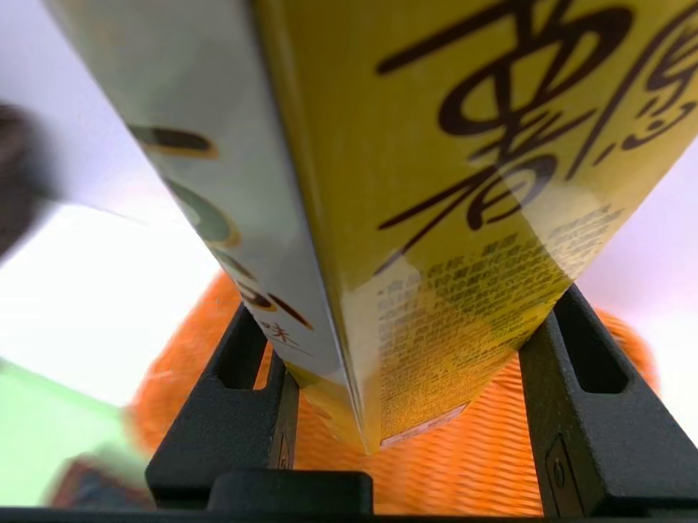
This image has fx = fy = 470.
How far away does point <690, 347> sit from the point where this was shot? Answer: 33.2 cm from the camera.
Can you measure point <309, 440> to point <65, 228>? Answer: They're about 32.7 cm apart.
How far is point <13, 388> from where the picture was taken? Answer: It's 35.2 cm away.
